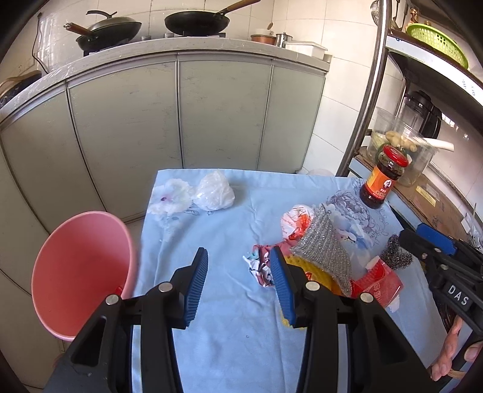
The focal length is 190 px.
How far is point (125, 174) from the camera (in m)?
0.642
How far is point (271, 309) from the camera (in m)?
0.196
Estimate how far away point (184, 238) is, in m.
0.256
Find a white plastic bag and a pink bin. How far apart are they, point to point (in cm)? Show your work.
White plastic bag: pixel (213, 194), depth ≈ 27.4 cm
Pink bin: pixel (86, 261), depth ≈ 28.1 cm
Difference across the image ≈ 31.7 cm
Depth difference = 28.1 − 27.4 = 0.7 cm
Distance = √(difference across the image² + depth difference²) = √(31.7² + 0.7²) = 31.7 cm
